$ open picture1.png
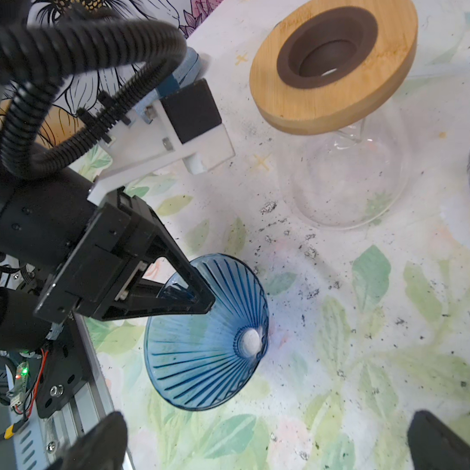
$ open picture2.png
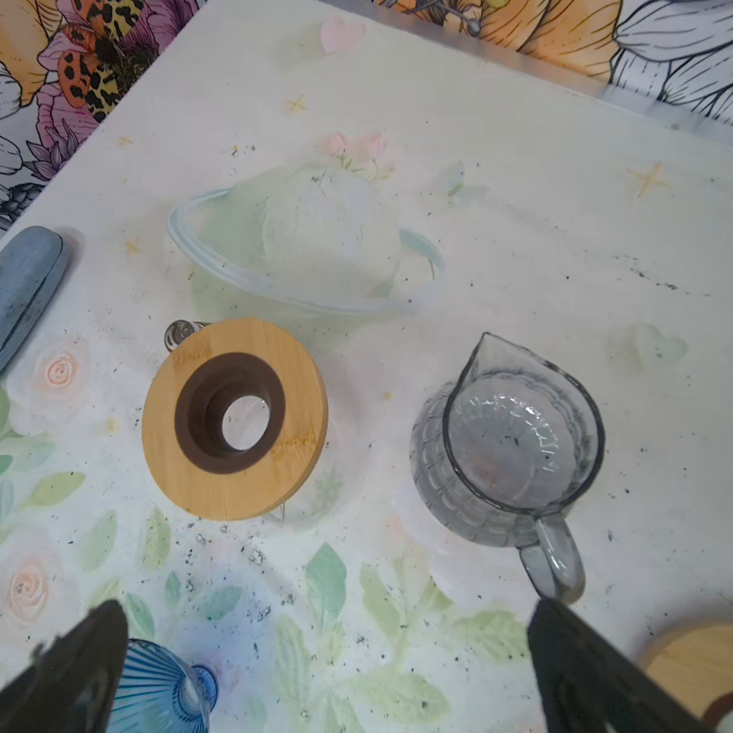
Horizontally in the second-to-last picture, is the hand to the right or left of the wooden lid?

Left.

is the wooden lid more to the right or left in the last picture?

Left.

